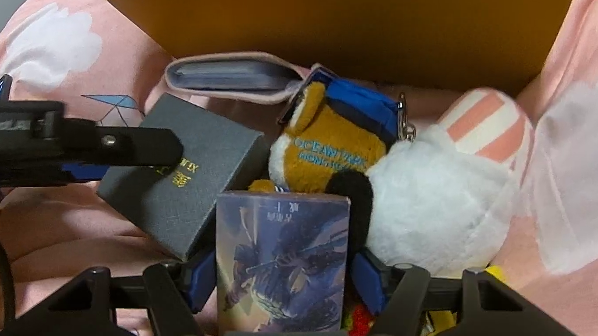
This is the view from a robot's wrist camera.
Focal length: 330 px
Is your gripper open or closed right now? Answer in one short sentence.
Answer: My gripper is open, with its fingers apart.
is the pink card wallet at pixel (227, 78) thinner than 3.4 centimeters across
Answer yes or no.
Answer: yes
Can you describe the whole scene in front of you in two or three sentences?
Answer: Several small items are gathered on pink fabric with pale cloud shapes, including a dark grey box, an illustrated box, a pink wallet-like item, a brown and blue plush item and a white fluffy one. A large orange-brown object runs along the top of the view. Parts of a black gripper with blue pads reach in from the bottom, and another dark piece of equipment comes in from the left.
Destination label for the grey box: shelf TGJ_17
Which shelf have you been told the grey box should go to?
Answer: Shelf TGJ_17
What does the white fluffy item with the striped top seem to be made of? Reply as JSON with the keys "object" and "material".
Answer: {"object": "white fluffy item with striped top", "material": "plush fabric"}
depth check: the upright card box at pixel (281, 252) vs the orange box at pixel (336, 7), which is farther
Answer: the orange box
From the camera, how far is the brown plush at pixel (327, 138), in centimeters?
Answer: 15 centimeters
